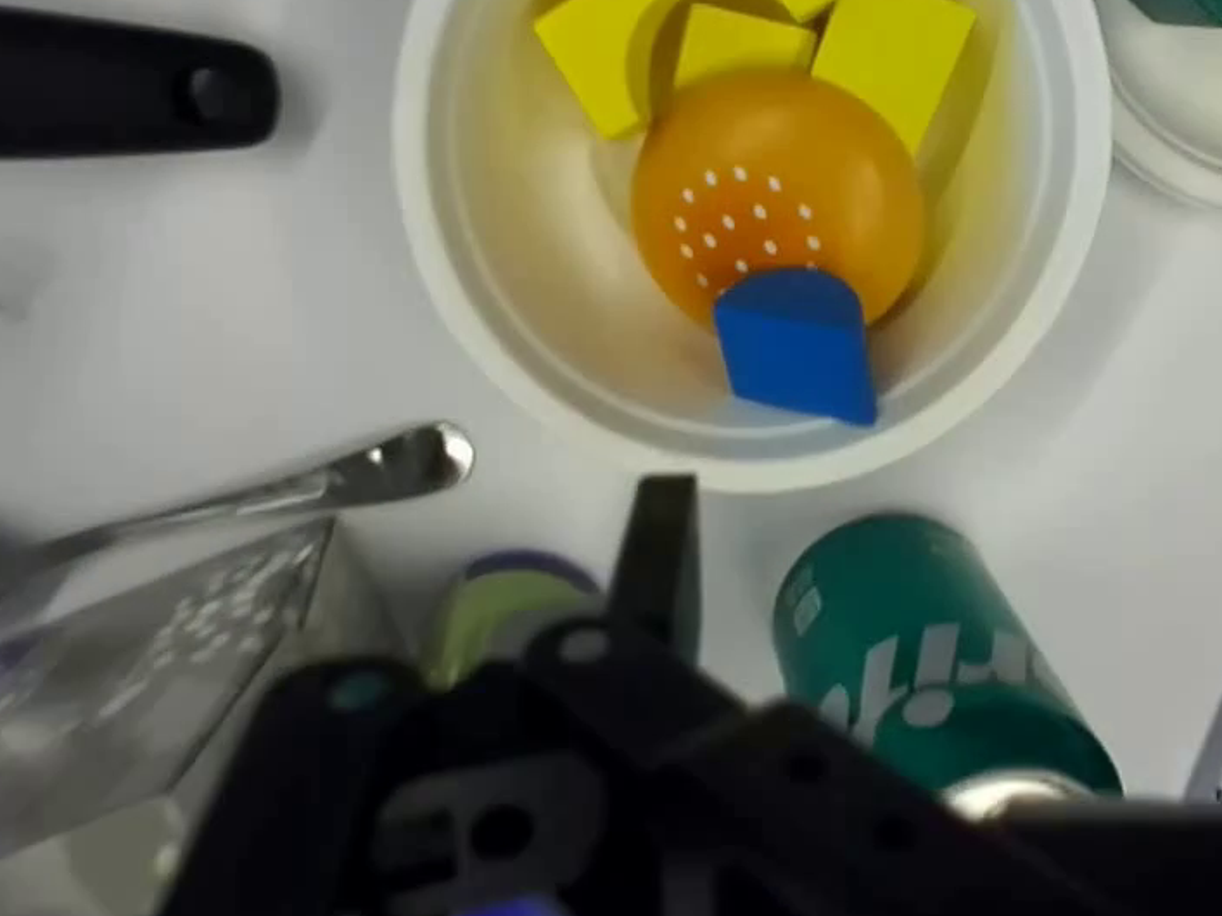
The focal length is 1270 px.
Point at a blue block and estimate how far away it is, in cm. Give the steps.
Location: (799, 348)
Opposite edges: (780, 270), (805, 415)
Size in pixels = sqrt((805 - 780)**2 + (415 - 270)**2) = 147 px
Real size ~ 3.4 cm
Depth = focal length * real size / size in pixels = 1270 * 3.4 / 147 = 29.4 cm
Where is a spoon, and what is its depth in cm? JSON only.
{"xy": [116, 529], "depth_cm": 33.1}
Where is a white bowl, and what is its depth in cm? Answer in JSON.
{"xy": [486, 184], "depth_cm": 27.6}
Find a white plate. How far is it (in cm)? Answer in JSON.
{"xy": [1153, 108], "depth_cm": 33.8}
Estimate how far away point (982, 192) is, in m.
0.308
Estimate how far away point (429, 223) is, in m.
0.256
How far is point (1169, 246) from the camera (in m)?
0.357
